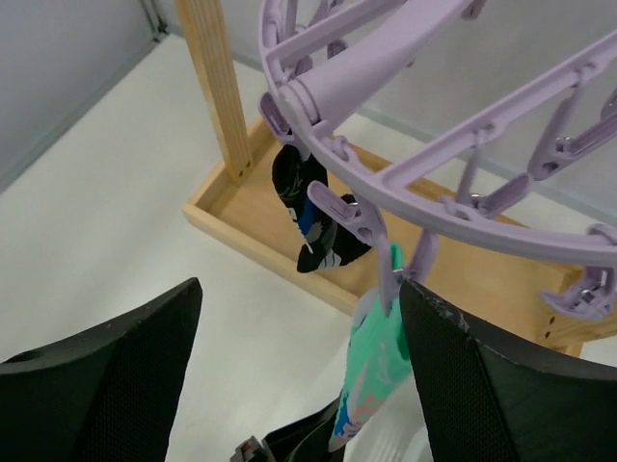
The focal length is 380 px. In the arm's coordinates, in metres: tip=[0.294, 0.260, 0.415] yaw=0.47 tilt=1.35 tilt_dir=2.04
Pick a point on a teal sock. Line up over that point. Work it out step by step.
Teal sock: pixel (361, 390)
Spot straight below the gripper: (298, 386)
Gap right in the picture ≈ 0.039 m
Gap up in the picture ≈ -0.030 m
Picture right, in the arm's axes = (cos(yaw), sin(yaw)) = (cos(0.47), sin(0.47)) = (0.892, 0.453)
Picture up, in the arm's axes = (-sin(yaw), cos(yaw)) = (-0.453, 0.892)
Move = gap right × picture right + gap up × picture up = 0.039 × (0.892, 0.453) + (-0.030) × (-0.453, 0.892) = (0.048, -0.009) m
Target = tip + move = (0.294, 0.260) + (0.048, -0.009) = (0.342, 0.251) m
Length of the move = √(0.048² + (-0.009)²) = 0.049 m
Lined up before the move (within 0.02 m)? 0.049 ≥ 0.02, so no
